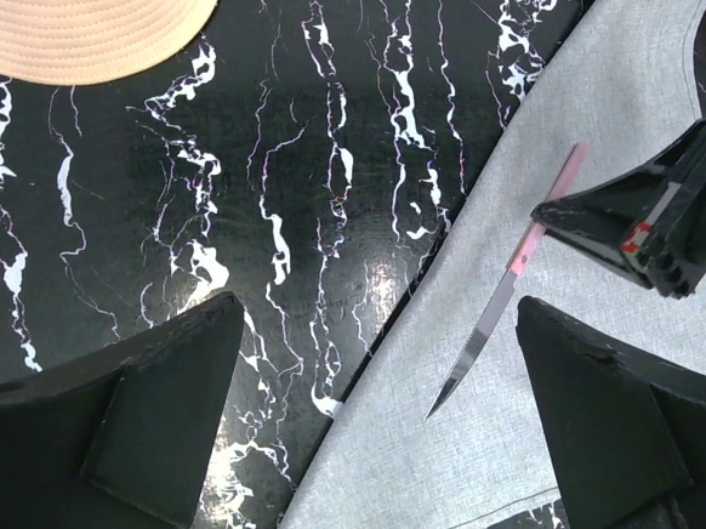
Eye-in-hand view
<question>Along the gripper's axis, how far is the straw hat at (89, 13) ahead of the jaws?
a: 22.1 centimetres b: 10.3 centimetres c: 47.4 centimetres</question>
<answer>a</answer>
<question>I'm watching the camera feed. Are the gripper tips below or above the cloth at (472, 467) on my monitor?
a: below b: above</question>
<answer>b</answer>
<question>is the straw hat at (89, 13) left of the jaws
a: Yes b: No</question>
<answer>a</answer>
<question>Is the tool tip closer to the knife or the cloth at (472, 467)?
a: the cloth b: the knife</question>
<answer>b</answer>
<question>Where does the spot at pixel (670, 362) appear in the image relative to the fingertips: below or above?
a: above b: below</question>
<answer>b</answer>
